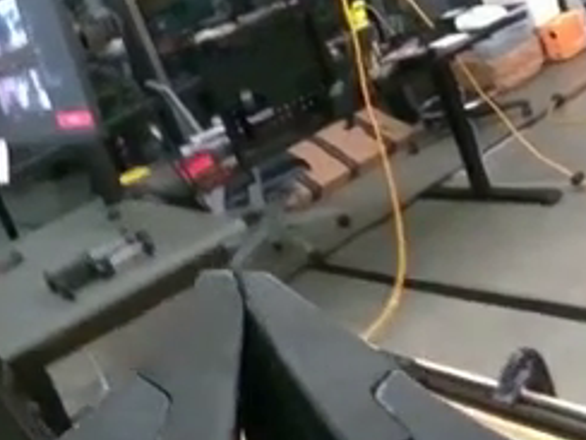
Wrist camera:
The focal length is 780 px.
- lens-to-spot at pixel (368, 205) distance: 4.3 meters
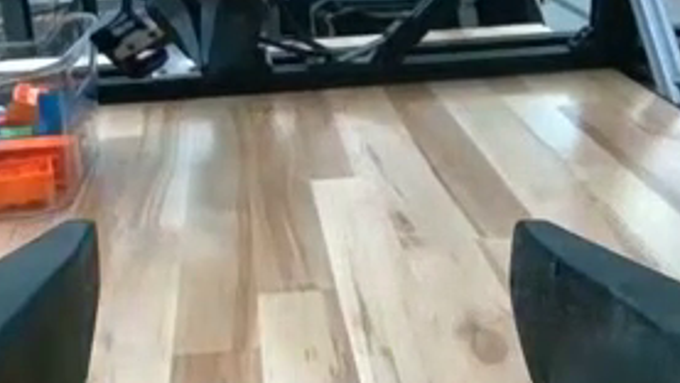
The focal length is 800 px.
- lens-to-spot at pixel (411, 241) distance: 0.5 meters
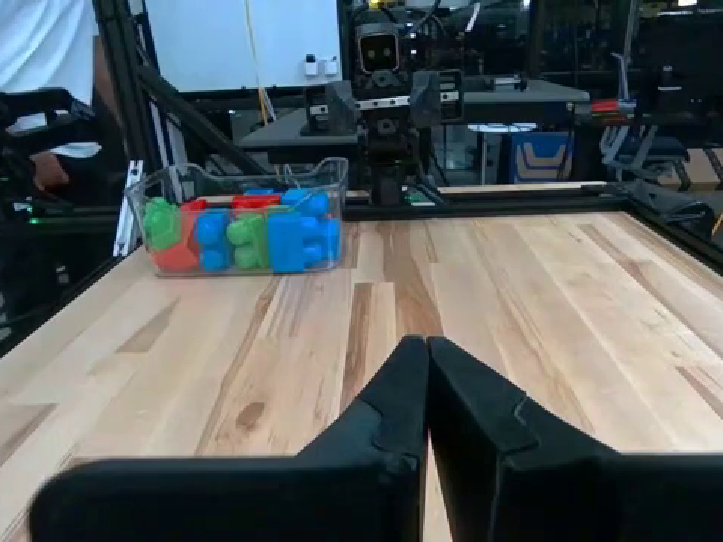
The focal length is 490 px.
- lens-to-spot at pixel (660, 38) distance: 2.0 meters
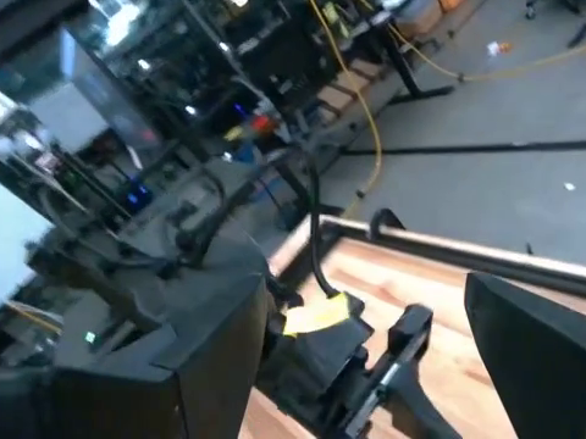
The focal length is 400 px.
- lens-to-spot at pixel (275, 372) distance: 0.3 meters
